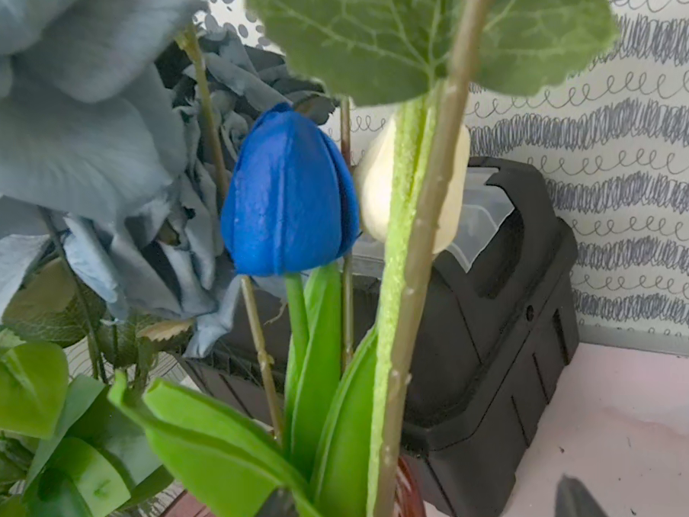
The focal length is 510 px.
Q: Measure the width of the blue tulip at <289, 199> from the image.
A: 3.4 cm or so.
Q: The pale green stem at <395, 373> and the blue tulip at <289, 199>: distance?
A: Close to 5.5 cm.
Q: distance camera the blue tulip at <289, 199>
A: 13.3 cm.
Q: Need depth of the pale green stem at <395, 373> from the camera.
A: Maybe 10.1 cm.
